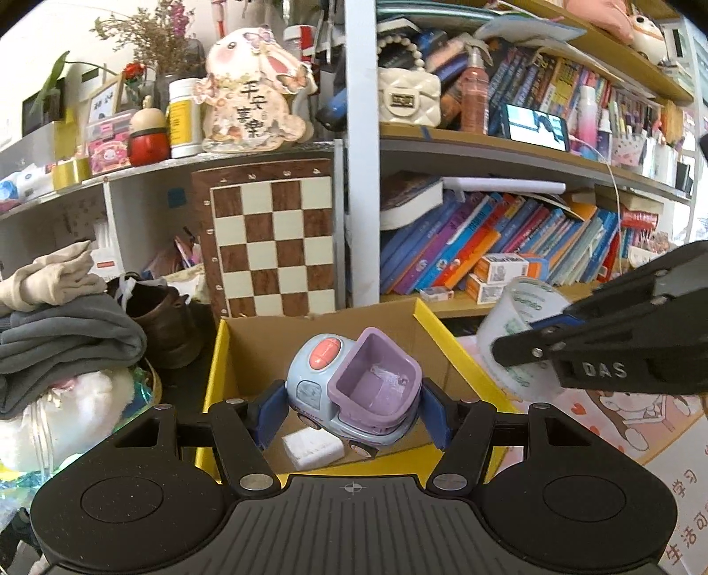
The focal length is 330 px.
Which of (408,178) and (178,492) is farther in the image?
(408,178)

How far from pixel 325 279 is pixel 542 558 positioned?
0.348 meters

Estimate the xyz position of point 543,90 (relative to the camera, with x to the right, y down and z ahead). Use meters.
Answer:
(0.362, -0.415, 0.457)

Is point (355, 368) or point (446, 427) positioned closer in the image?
point (446, 427)

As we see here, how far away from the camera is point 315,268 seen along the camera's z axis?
361 mm

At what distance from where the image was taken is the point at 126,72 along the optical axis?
1.397ft

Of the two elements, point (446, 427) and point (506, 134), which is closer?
point (446, 427)

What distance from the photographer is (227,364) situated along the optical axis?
1.094 feet

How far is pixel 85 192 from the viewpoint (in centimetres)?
59.5

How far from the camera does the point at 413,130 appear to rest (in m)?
0.405

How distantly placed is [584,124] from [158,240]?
919 mm

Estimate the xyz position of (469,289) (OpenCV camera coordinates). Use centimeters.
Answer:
(21.4, -3.1, 58.9)

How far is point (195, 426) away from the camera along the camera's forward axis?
0.086m

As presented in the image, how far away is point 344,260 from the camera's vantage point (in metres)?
0.494

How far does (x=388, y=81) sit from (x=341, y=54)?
8.4cm

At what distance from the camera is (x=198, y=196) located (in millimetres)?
303

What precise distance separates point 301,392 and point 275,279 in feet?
0.835

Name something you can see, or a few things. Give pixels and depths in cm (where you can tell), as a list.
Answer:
- yellow cardboard box [460,350]: 30.6 cm
- chessboard [275,248]: 34.3 cm
- toy truck [354,389]
